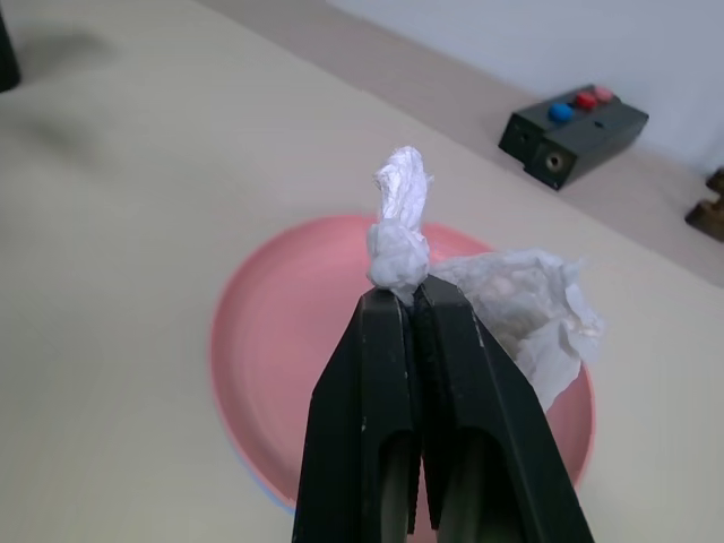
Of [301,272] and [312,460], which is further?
[301,272]

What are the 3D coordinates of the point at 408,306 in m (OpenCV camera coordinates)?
(0.010, 0.007, 0.087)

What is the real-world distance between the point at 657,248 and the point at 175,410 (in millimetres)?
385

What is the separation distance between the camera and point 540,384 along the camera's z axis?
9.3cm

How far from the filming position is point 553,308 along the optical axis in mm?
97

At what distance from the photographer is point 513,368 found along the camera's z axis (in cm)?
6.8

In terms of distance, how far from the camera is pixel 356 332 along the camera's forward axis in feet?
0.24

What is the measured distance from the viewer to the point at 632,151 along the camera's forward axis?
50.9cm

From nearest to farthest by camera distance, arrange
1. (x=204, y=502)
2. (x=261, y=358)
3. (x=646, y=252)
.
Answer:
(x=204, y=502) < (x=261, y=358) < (x=646, y=252)

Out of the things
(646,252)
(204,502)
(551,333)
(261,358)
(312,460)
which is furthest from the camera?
(646,252)

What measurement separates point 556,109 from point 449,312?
44.4cm

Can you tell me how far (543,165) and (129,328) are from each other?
36.8 cm

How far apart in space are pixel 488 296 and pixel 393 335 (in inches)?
1.64

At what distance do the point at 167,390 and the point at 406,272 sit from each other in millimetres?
177

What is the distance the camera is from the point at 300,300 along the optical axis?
0.26 m

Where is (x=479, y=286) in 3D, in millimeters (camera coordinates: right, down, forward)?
(29, 4, 106)

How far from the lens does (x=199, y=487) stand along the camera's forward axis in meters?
0.19

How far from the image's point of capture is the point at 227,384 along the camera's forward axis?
206 millimetres

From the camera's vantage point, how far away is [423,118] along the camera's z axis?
47.8 cm

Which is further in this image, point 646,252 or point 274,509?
point 646,252

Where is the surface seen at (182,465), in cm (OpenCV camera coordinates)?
(-7.7, 8.7, 19.6)

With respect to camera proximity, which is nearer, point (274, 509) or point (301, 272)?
point (274, 509)

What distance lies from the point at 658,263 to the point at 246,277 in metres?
0.33
